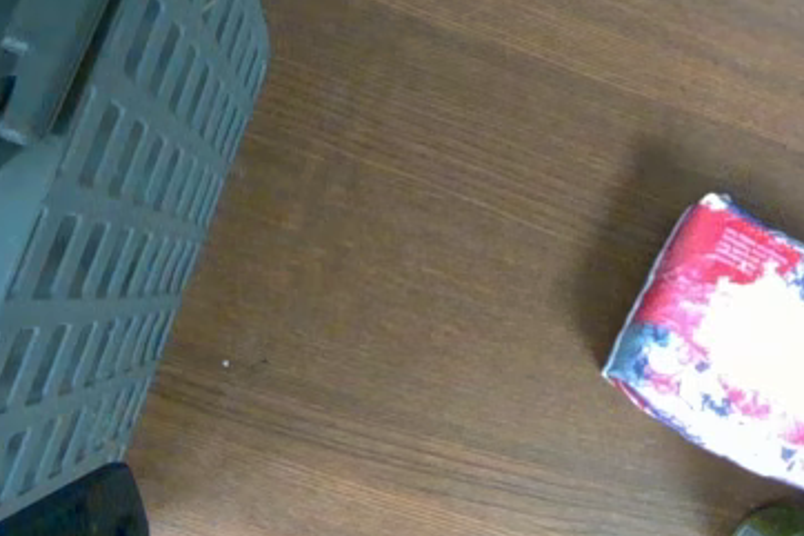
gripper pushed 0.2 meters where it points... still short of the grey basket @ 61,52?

Nope.

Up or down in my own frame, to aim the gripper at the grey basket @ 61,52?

Up.

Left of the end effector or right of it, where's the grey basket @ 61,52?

left

